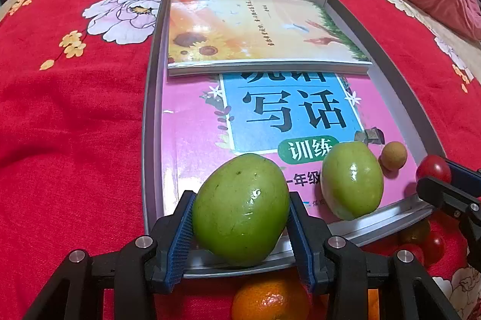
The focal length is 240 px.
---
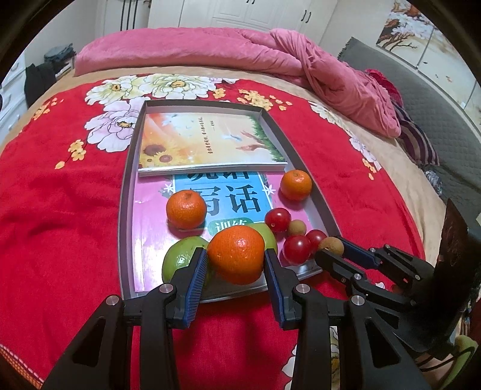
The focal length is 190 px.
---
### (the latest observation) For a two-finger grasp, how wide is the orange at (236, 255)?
around 1.4in

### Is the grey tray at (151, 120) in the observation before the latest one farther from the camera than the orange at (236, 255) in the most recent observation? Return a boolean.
true

